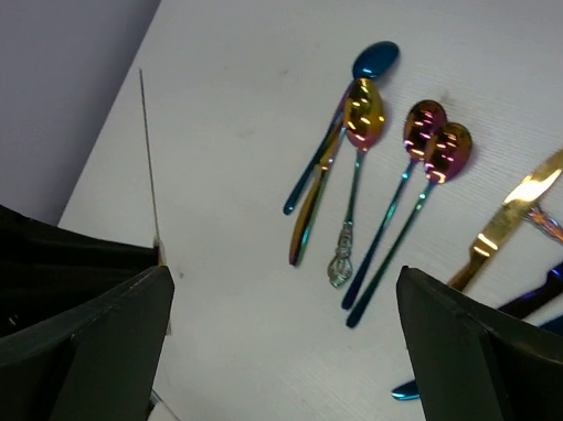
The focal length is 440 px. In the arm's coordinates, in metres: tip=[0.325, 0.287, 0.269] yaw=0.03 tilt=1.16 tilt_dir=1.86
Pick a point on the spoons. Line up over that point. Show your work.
Spoons: pixel (424, 140)
Spot straight below the gripper: (445, 300)
Error right in the picture ≈ -0.002 m
Error up in the picture ≈ 0.139 m
Picture right, in the arm's axes = (cos(yaw), sin(yaw)) = (cos(0.03), sin(0.03)) = (1.000, 0.030)
Picture up, in the arm's axes = (-sin(yaw), cos(yaw)) = (-0.030, 1.000)
Move = error right × picture right + error up × picture up = -0.002 × (1.000, 0.030) + 0.139 × (-0.030, 1.000) = (-0.006, 0.139) m
Goal = tip + move = (0.325, 0.287) + (-0.006, 0.139) = (0.319, 0.426) m
Distance to move = √((-0.006)² + 0.139²) = 0.139 m
Lined up to begin with (within 0.02 m)? 0.139 ≥ 0.02, so no
